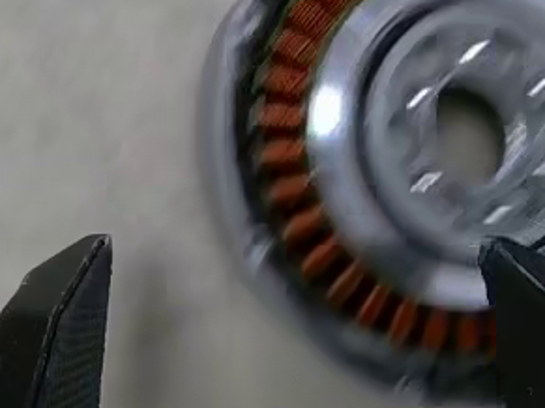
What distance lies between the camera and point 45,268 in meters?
0.09

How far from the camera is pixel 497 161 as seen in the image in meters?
0.13

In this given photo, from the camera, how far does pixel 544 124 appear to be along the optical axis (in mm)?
129

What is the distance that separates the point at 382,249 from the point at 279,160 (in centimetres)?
2.2

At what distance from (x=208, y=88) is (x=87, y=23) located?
0.02 metres

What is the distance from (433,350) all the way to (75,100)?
0.07 meters

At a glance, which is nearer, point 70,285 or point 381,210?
point 70,285

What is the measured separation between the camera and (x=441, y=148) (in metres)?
0.13

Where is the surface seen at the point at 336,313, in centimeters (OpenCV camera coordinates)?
(1.0, 1.7, 12.1)

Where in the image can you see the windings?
(452,128)

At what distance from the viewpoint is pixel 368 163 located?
120 mm

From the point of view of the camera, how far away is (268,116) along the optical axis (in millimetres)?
119

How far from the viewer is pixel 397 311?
0.12 metres

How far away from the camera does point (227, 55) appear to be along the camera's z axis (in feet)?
0.41

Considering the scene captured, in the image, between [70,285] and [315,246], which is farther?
[315,246]

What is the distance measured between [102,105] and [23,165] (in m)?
0.02

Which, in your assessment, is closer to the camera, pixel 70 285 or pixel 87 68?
pixel 70 285

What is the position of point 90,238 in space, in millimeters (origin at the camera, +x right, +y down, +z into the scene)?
(-25, 5, 99)
